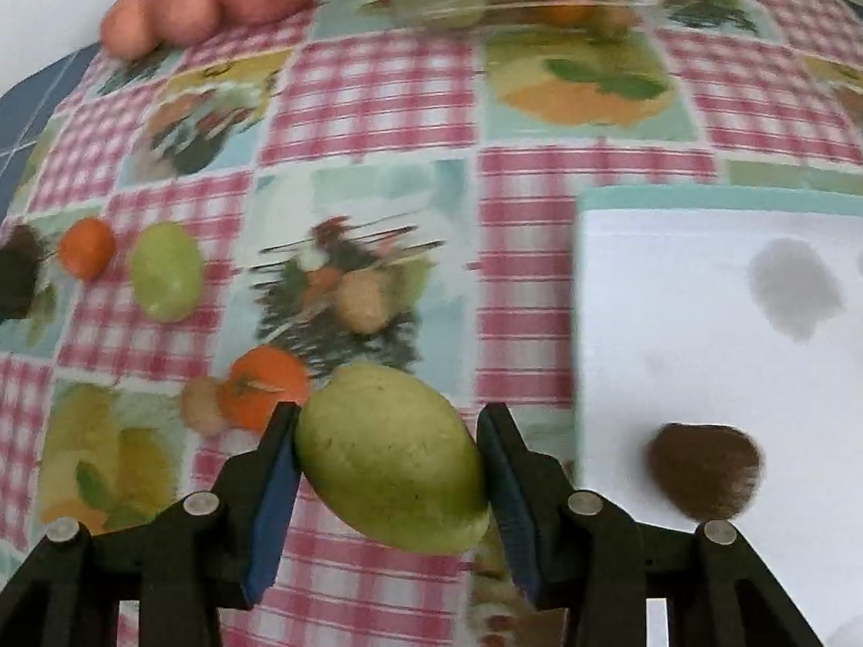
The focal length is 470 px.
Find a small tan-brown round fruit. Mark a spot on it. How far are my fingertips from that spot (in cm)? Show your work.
Where the fingertips would meet: pixel (390, 423), depth ≈ 12.9 cm
Small tan-brown round fruit: pixel (360, 301), depth ≈ 18.6 cm
Forward = object depth − fingertip depth = 18.6 − 12.9 = 5.7 cm
Right of the fingertips ≈ -1.1 cm
Down from the fingertips ≈ -3.3 cm
Total distance = √(forward² + right² + down²) = √(5.7² + (-1.1)² + (-3.3)²) = 6.7 cm
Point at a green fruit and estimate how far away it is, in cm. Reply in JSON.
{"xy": [387, 450], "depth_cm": 9.6}
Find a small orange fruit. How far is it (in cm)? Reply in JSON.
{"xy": [87, 246], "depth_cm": 23.8}
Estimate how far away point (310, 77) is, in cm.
27.8
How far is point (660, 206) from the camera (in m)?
0.17
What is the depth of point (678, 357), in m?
0.16
